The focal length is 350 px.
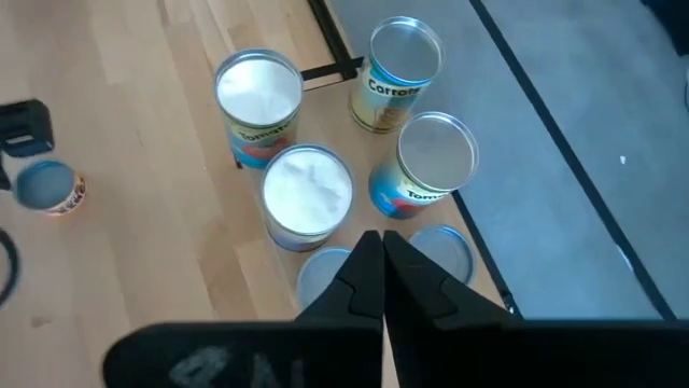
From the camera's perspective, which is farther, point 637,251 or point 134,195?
point 637,251

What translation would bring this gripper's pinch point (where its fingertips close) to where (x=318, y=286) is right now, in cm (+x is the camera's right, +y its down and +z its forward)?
(-3.0, 5.3, 16.3)

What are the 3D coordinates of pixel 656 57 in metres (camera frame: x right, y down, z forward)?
(1.764, -0.764, 1.962)

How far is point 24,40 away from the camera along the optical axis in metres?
0.496

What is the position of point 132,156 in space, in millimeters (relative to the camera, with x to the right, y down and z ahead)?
(-287, -50, 475)

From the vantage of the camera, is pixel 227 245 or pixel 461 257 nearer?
pixel 461 257

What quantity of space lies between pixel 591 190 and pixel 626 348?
6.378 ft

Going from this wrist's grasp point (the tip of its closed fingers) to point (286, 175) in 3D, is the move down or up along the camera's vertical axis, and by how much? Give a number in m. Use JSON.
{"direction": "up", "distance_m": 0.032}

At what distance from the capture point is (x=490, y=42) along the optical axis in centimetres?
177.9

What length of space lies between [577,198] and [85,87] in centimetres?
181.7

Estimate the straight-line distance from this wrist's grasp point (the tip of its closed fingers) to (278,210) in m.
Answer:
0.147

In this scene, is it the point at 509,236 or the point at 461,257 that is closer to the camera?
the point at 461,257

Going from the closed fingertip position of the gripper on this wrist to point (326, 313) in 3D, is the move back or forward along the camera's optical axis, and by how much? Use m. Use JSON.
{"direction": "back", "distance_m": 0.048}

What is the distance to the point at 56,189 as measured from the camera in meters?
0.425

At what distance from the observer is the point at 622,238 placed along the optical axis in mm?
1571

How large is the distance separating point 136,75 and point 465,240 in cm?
50.5

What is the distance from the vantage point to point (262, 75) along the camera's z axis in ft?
0.900

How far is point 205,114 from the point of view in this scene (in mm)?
512

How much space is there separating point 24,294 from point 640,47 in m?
2.738

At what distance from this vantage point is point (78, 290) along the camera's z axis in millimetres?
417

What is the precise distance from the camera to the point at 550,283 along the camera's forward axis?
4.735 feet

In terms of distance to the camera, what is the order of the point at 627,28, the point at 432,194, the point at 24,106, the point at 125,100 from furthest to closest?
the point at 627,28 > the point at 125,100 > the point at 24,106 > the point at 432,194

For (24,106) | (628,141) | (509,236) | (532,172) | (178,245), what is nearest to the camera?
(24,106)

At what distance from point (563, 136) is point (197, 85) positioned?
5.680 ft

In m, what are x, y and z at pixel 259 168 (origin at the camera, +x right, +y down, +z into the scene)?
(-0.083, -0.025, 0.350)

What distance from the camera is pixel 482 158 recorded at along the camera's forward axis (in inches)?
61.57

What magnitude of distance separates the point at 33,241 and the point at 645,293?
203.9 centimetres
